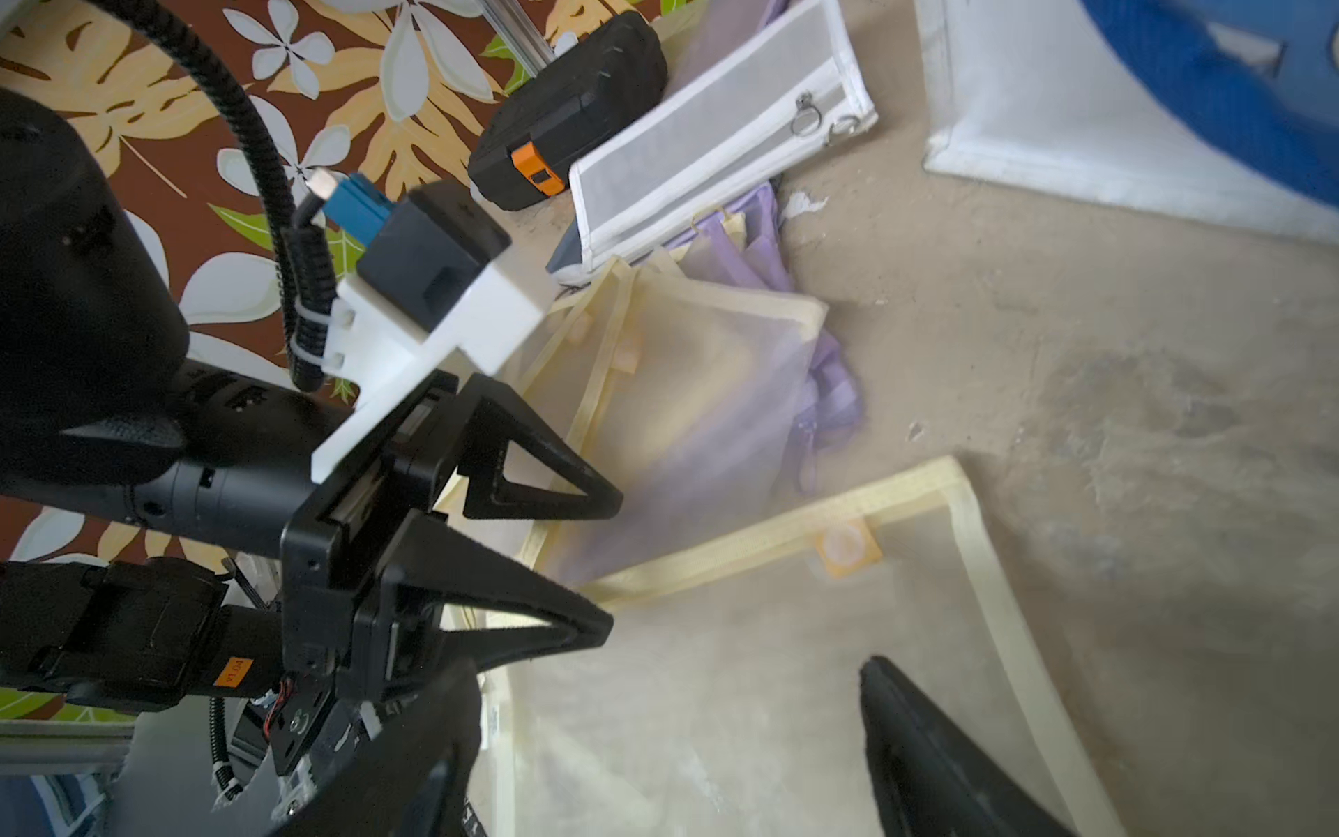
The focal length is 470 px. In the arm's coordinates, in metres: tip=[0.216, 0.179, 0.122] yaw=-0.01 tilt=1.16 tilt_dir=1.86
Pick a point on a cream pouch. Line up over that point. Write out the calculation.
Cream pouch: at (796, 688)
Going straight down, the gripper lands at: (841, 723)
Error right in the image ≈ -0.015 m
Error up in the image ≈ 0.011 m
Image right, in the arm's axes = (cos(yaw), sin(yaw)) = (cos(-0.01), sin(-0.01)) = (1.000, -0.010)
Image up, in the arm's axes = (-sin(yaw), cos(yaw)) = (0.010, 1.000)
Move = error right · image right + error up · image up = -0.015 · (1.000, -0.010) + 0.011 · (0.010, 1.000) = (-0.015, 0.011) m
New position = tip + move = (0.216, 0.179) + (-0.015, 0.011) = (0.201, 0.190) m
Distance to move = √((-0.015)² + 0.011²) = 0.019 m
Lined up before moving (within 0.02 m)? 0.019 < 0.02, so yes
